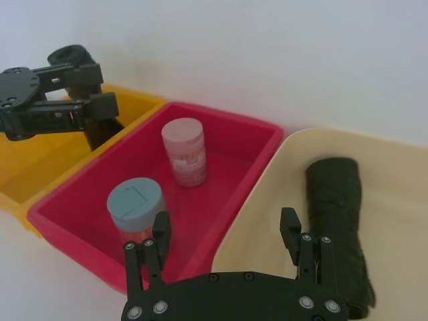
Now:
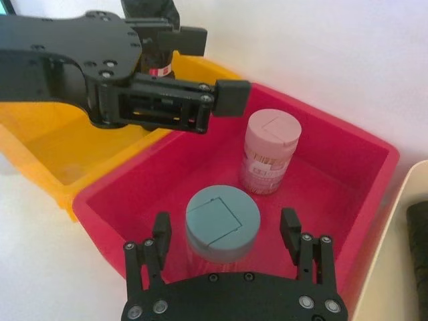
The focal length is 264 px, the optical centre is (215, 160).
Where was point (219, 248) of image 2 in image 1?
[129, 218]
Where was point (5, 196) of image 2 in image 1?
out of view
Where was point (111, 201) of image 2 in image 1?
[61, 209]
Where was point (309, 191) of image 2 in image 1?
[231, 176]
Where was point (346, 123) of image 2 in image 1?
[244, 117]
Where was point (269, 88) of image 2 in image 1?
[186, 103]
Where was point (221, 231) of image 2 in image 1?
[131, 207]
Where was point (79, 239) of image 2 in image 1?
[46, 248]
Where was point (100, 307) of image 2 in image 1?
[65, 293]
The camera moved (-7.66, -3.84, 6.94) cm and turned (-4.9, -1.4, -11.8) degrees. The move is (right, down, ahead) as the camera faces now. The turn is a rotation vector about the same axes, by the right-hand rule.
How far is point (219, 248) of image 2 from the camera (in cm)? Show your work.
Match in image 1: (129, 218)
Lens distortion: small
Without the rotation = (129, 218) rotated by (4.9, 1.4, 11.8) degrees = (130, 177)
Shift in x = 130 - 219 = -89 px
Pixels from centre = 130 - 215 = -85 px
Depth = (focal length · move right - pixels from centre · move ahead) / shift = (264 · (-7.66) - (-85) · 6.94) / (-89) = (-2022.24 - (-589.9)) / (-89) = -1432.34 / (-89) = 16.1 cm
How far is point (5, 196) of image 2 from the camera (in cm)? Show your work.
Match in image 1: out of view, so can't triangulate
Estimated depth ≈ 26.8 cm
